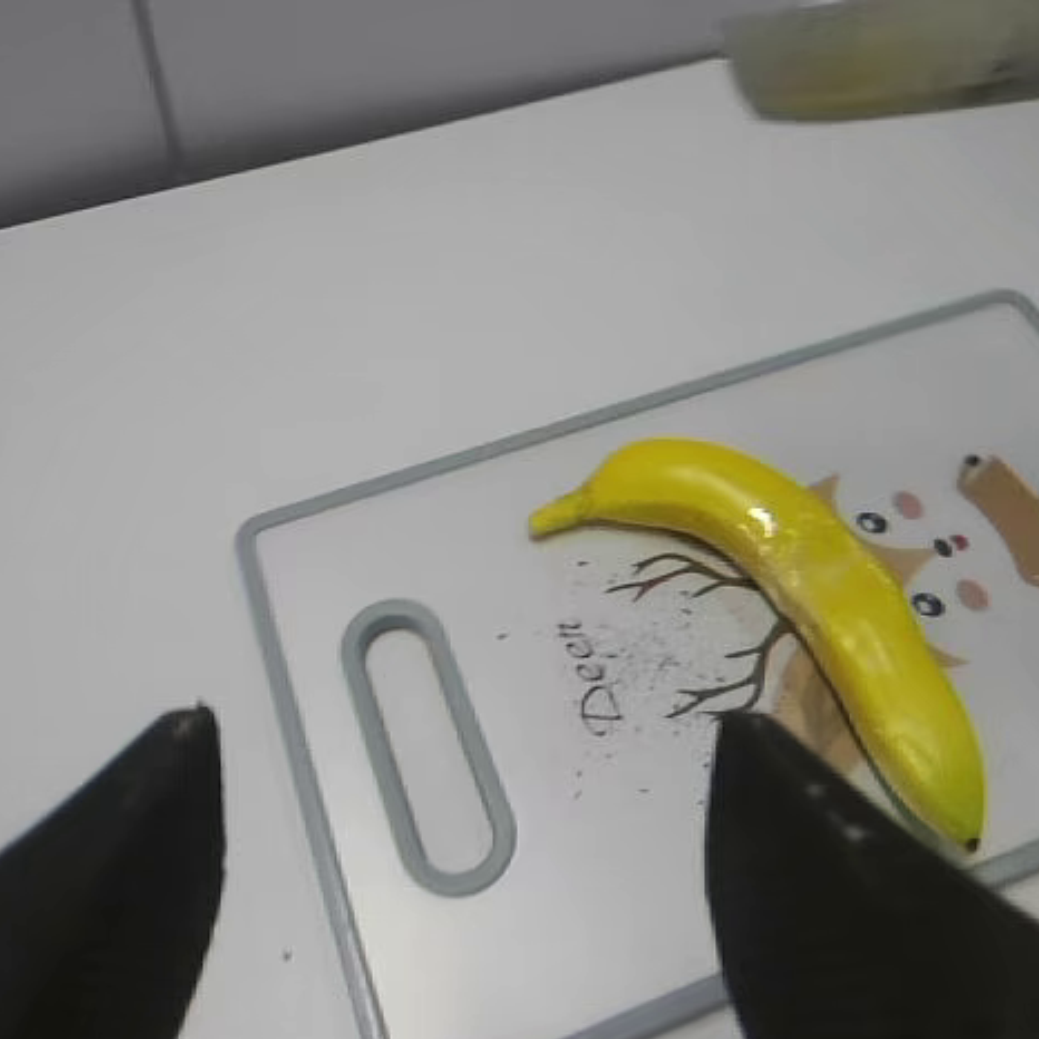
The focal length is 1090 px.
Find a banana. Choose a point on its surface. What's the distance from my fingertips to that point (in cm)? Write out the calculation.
Where the fingertips would meet: pixel (465, 798), depth ≈ 12.0 cm
Banana: pixel (678, 484), depth ≈ 41.2 cm
Ahead = object depth - fingertip depth = 41.2 - 12.0 = 29.2 cm
Right of the fingertips ≈ 8.6 cm
Down from the fingertips ≈ -3.9 cm
Straight-line distance = √(ahead² + right² + down²) = √(29.2² + 8.6² + (-3.9)²) = 30.7 cm
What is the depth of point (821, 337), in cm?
49.0
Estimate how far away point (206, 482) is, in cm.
46.6
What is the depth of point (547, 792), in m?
0.38
